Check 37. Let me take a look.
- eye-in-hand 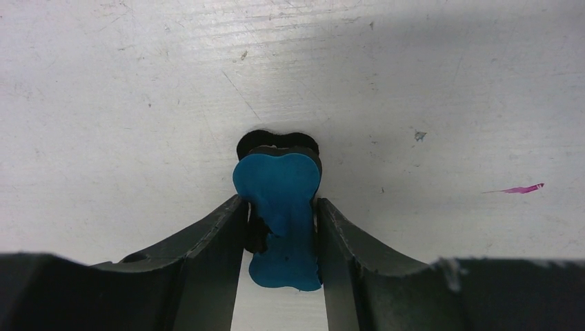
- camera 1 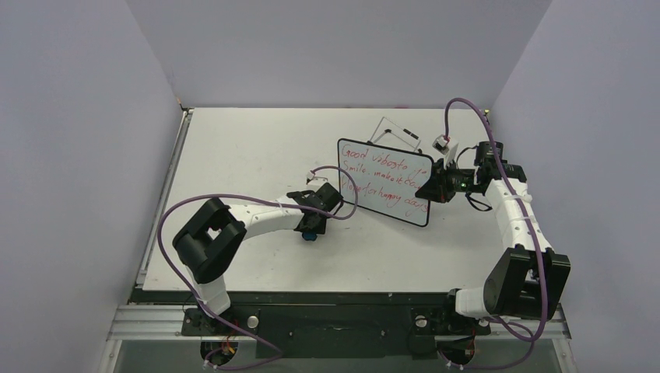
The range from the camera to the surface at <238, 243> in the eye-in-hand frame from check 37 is 5.1 in.
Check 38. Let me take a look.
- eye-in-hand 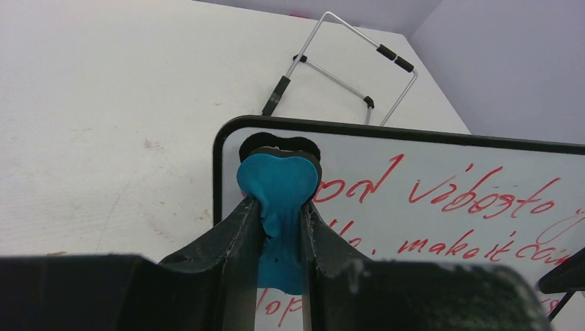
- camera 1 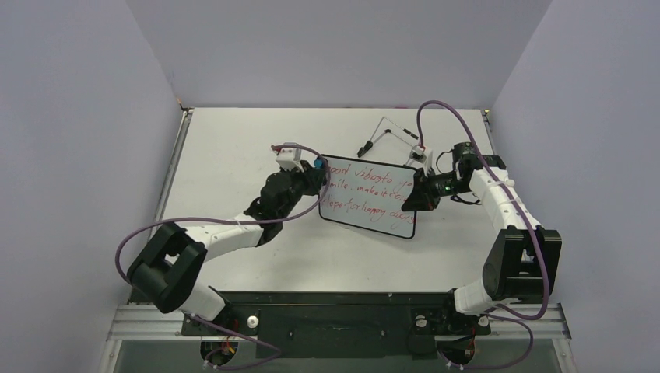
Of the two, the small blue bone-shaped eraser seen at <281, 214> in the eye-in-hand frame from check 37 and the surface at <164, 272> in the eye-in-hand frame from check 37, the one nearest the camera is the surface at <164, 272> in the eye-in-hand frame from check 37.
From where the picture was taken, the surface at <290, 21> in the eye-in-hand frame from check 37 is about 4.8 in away.
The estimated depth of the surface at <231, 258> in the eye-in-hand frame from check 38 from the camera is 3.1 in.
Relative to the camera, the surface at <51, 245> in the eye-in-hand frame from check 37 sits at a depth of 7.2 in.
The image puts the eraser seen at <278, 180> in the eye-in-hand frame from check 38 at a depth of 4.9 in.
